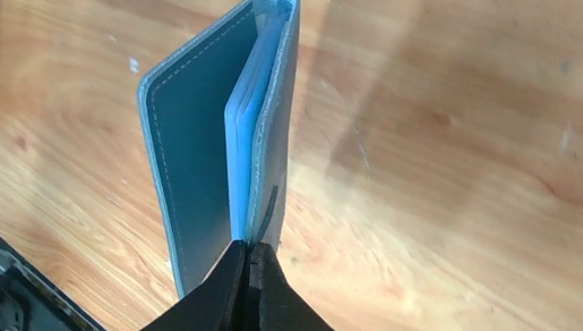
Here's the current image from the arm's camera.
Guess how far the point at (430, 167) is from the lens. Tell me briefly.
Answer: Relative to the camera, the point at (430, 167) sits at a depth of 0.233 meters.
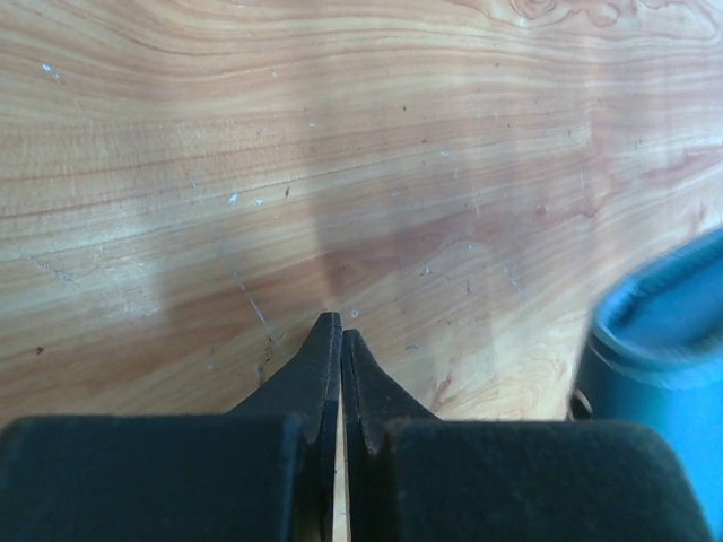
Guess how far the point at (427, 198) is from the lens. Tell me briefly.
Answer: Relative to the camera, the point at (427, 198) sits at a depth of 0.185 meters.
